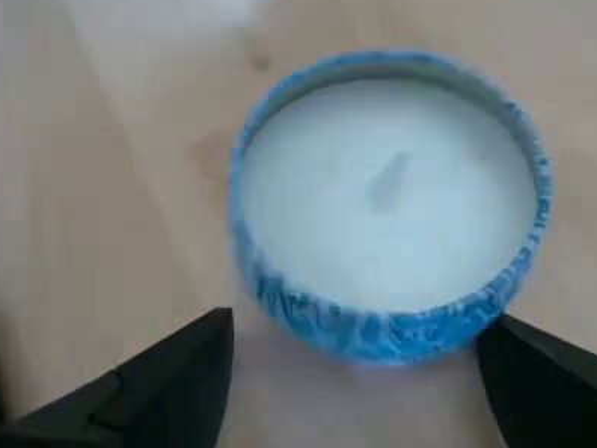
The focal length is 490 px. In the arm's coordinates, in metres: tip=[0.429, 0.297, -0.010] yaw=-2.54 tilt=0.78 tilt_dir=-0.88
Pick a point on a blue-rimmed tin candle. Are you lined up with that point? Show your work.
Blue-rimmed tin candle: pixel (391, 204)
Where the gripper would land, going straight down: (362, 332)
Gap right in the picture ≈ 0.006 m
Gap up in the picture ≈ 0.019 m
Picture right, in the arm's axes = (cos(yaw), sin(yaw)) = (cos(-2.54), sin(-2.54)) = (-0.824, -0.566)
Picture up, in the arm's axes = (-sin(yaw), cos(yaw)) = (0.566, -0.824)
Move = gap right · picture right + gap up · picture up = 0.006 · (-0.824, -0.566) + 0.019 · (0.566, -0.824) = (0.006, -0.019) m
Goal = tip + move = (0.429, 0.297) + (0.006, -0.019) = (0.435, 0.278) m
Length of the move = √(0.006² + (-0.019)²) = 0.01992 m
Lined up (within 0.02 m)? 0.01992 < 0.02, so yes
